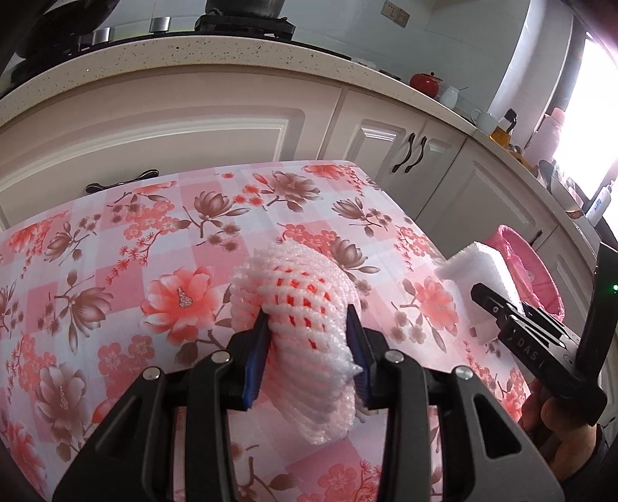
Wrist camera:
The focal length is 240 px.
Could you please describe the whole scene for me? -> A black gripper with blue tips reaches towards an object wrapped in white foam netting on a table with a floral cover. Behind the table are pale kitchen cabinets beneath a curving countertop with various kitchen items on it. At the right, a hand holds a black device near a pink bin, and bright light comes in from a window.
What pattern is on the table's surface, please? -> Flowers over pale checks
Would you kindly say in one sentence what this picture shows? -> The picture shows a gripper at a foam-wrapped item on a table in a kitchen.
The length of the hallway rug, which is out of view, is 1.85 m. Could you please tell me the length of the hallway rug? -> The hallway rug is 1.85 m long.
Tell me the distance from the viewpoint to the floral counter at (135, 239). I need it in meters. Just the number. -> 0.211
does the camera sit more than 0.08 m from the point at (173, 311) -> Yep.
